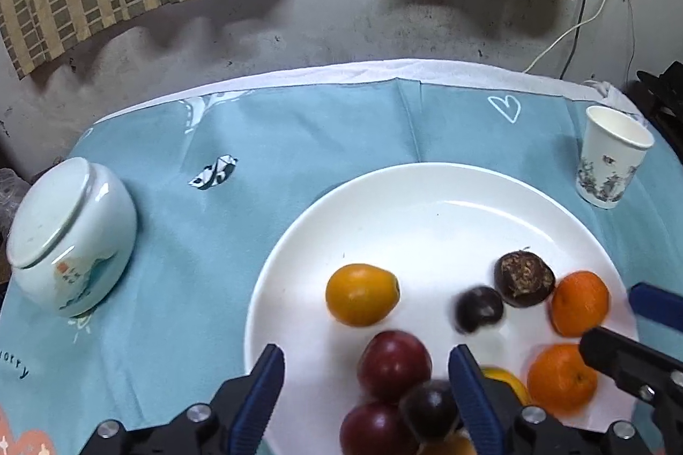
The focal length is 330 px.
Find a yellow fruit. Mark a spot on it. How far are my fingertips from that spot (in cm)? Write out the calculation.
Where the fingertips would meet: at (364, 350), depth: about 13.1 cm
Yellow fruit: at (361, 295), depth: about 17.8 cm
Ahead = object depth - fingertip depth = 17.8 - 13.1 = 4.7 cm
Right of the fingertips: about -0.1 cm
Down from the fingertips: about -1.8 cm
Straight-line distance = sqrt(ahead^2 + right^2 + down^2) = sqrt(4.7^2 + (-0.1)^2 + (-1.8)^2) = 5.0 cm
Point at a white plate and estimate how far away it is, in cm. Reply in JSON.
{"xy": [419, 203], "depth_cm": 23.6}
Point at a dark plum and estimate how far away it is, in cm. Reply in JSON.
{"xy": [430, 410], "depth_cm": 12.9}
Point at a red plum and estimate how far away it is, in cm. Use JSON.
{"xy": [393, 365], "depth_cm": 15.5}
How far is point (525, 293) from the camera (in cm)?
19.1
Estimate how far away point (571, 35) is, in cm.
63.8
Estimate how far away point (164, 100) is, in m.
0.348
